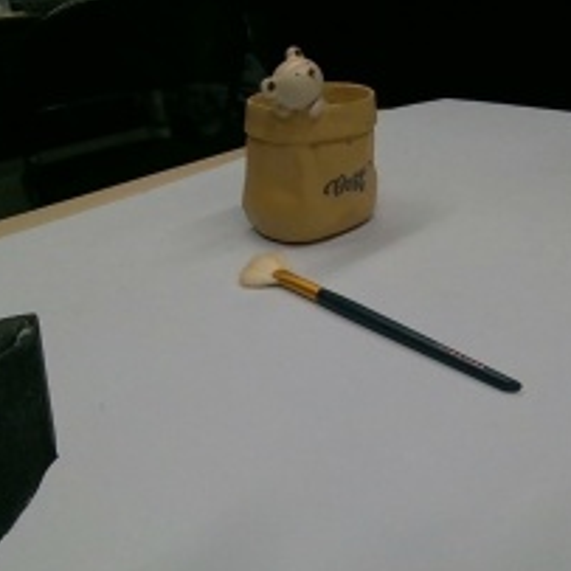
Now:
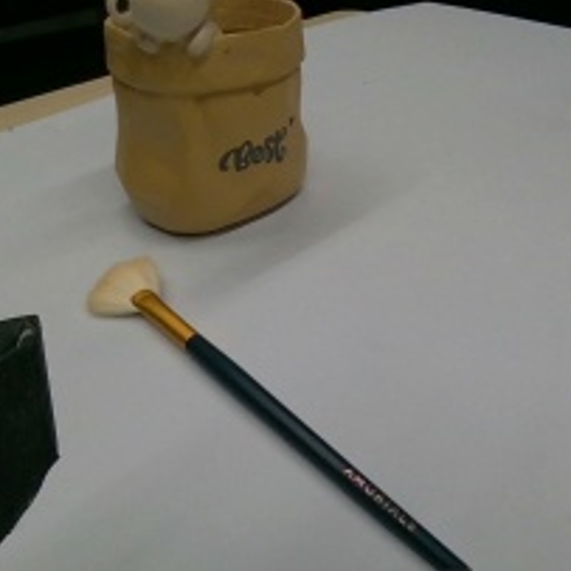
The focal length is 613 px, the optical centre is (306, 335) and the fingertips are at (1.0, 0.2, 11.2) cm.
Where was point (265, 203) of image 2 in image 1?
[351, 221]
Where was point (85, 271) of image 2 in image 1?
[231, 263]
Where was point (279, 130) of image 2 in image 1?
[362, 168]
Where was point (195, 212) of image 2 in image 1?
[306, 224]
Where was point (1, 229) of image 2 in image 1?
[162, 245]
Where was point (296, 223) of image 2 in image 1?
[372, 235]
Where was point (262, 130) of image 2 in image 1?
[352, 168]
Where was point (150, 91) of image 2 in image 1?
[280, 142]
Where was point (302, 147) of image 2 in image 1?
[374, 185]
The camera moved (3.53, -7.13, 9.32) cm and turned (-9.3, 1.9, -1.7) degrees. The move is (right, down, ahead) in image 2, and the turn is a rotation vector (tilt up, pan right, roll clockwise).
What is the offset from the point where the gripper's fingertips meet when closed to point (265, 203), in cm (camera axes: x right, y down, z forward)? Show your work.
In image 1: (351, 221)
Lens distortion: small
Corrected for the turn = (351, 221) rotated by (9.3, -1.9, 1.7) degrees = (337, 115)
Parallax in y = 115 - 203 = -88 px
Pixels from centre = 115 - 335 = -220 px
Depth = (focal length × move down - pixels from centre × move ahead) / parallax = (613 × (-7.13) - (-220) × 9.32) / (-88) = (-4370.69 - (-2050.4)) / (-88) = -2320.29 / (-88) = 26.4 cm
Right of the camera = (x - centre x) × depth / focal length = (265 - 306) × 26.4 / 613 = -1.8 cm
Down from the camera = (y - centre y) × depth / focal length = (203 - 335) × 26.4 / 613 = -5.7 cm
Offset = (right, down, depth) - fingertips = (-1.8, -5.7, 26.4) - (1.0, 0.2, 11.2) = (-2.8, -5.9, 15.2) cm
Between the fingers? no
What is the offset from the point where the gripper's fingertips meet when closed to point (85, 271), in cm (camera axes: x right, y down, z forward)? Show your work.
In image 1: (231, 263)
Lens distortion: small
Corrected for the turn = (231, 263) rotated by (9.3, -1.9, 1.7) degrees = (211, 156)
Parallax in x = 211 - 85 = 126 px
Pixels from centre = 211 - 306 = -95 px
Depth = (focal length × move right - pixels from centre × move ahead) / parallax = (613 × 3.53 - (-95) × 9.32) / 126 = (2163.89 - (-885.4)) / 126 = 3049.29 / 126 = 24.2 cm
Right of the camera = (x - centre x) × depth / focal length = (85 - 306) × 24.2 / 613 = -8.7 cm
Down from the camera = (y - centre y) × depth / focal length = (271 - 335) × 24.2 / 613 = -2.5 cm
Offset = (right, down, depth) - fingertips = (-8.7, -2.5, 24.2) - (1.0, 0.2, 11.2) = (-9.7, -2.7, 13.0) cm
Between the fingers? no
